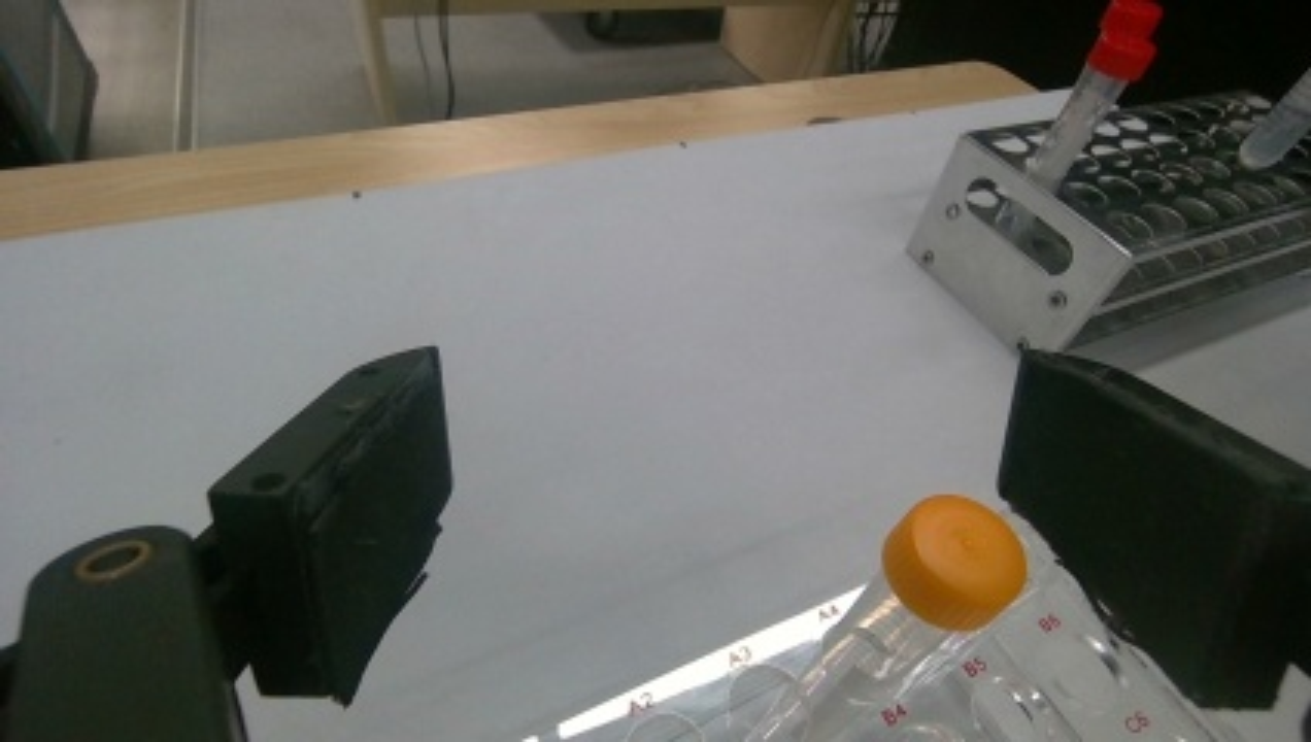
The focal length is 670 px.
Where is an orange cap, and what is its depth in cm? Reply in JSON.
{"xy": [953, 551], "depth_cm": 11.1}
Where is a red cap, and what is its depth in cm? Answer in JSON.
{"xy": [1120, 54], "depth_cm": 26.3}
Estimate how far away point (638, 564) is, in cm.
23.3
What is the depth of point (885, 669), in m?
0.139
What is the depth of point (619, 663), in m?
0.210
